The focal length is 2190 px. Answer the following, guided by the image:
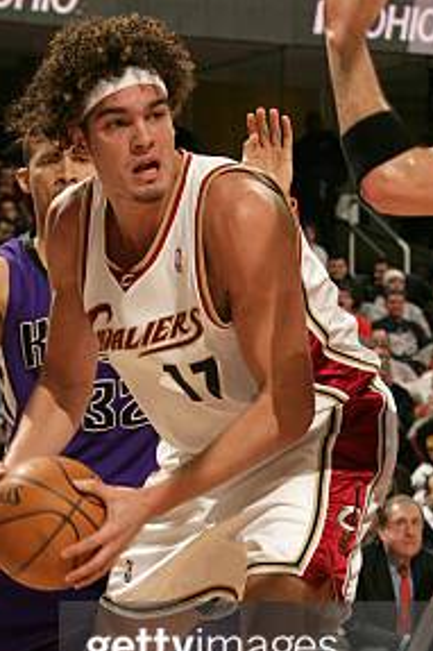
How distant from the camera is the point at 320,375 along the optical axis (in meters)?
4.98

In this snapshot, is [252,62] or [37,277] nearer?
[37,277]

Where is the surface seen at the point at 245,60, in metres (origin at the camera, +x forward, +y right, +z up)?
(22.93, 0.30, 2.75)

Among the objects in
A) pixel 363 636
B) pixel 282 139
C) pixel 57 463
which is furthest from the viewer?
pixel 363 636

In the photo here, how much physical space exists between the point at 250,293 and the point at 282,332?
4.3 inches

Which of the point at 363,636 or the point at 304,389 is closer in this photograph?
the point at 304,389

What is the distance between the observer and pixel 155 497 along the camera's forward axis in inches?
170

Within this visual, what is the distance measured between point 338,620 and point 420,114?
21081mm

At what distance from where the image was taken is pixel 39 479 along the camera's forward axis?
4303 millimetres

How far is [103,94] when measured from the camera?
4.56 meters

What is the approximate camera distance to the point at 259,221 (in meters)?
4.41

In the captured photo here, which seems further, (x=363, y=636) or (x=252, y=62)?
(x=252, y=62)

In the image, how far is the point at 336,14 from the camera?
13.2ft

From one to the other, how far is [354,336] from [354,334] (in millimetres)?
13

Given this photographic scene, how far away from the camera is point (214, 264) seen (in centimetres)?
446

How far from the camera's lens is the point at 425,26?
20.6 m

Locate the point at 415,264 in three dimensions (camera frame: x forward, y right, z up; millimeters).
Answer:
(21516, 1950, 596)

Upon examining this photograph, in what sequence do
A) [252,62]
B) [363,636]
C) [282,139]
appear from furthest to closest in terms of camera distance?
[252,62] > [363,636] > [282,139]

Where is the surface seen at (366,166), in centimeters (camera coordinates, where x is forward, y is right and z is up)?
(394, 27, 28)

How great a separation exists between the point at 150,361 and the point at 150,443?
117cm

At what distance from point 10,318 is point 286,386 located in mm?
1473

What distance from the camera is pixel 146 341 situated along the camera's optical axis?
14.8 feet

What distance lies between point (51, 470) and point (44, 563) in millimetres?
184
